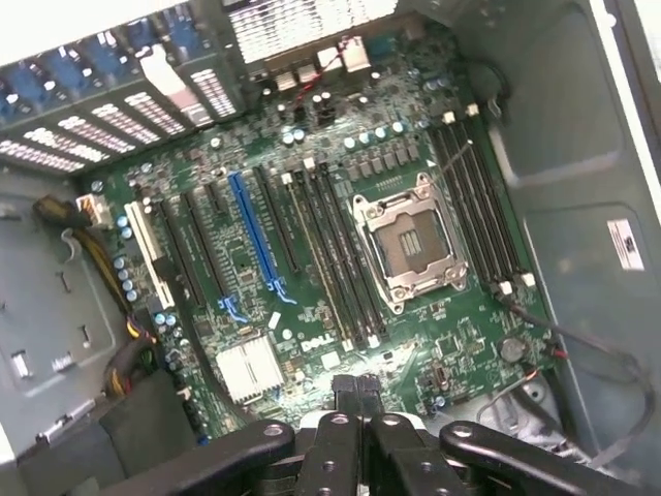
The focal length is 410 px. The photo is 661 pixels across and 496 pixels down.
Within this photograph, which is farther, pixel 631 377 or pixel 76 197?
pixel 76 197

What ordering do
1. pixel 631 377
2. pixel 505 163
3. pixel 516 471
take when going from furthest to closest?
pixel 505 163 → pixel 631 377 → pixel 516 471

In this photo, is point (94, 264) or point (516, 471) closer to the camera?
point (516, 471)

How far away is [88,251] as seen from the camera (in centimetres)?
30.3

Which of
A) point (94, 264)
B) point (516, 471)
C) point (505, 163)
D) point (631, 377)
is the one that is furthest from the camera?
point (505, 163)

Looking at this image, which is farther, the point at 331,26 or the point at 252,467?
the point at 331,26

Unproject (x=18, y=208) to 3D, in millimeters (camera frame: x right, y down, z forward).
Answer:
(-192, -28, 249)

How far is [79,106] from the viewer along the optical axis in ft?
0.722

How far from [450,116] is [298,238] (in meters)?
0.153

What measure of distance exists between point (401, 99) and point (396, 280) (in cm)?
14.8

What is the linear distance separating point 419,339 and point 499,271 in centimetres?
8.7

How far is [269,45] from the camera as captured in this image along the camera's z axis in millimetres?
274

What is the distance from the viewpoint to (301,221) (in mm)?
330

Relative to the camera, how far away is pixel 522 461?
0.285ft

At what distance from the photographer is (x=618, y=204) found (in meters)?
0.230

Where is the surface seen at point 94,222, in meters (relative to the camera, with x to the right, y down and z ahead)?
(-0.174, -0.023, 0.300)

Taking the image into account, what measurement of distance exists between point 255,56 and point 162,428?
0.858ft

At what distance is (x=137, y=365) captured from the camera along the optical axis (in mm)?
280

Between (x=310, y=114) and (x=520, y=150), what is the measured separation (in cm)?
16.6

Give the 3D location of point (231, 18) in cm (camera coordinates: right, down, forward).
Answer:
(-5.4, -13.1, 22.5)

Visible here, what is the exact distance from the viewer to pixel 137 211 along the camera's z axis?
31.1cm

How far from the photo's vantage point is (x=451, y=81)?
33.3 cm

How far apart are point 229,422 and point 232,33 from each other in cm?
28.8
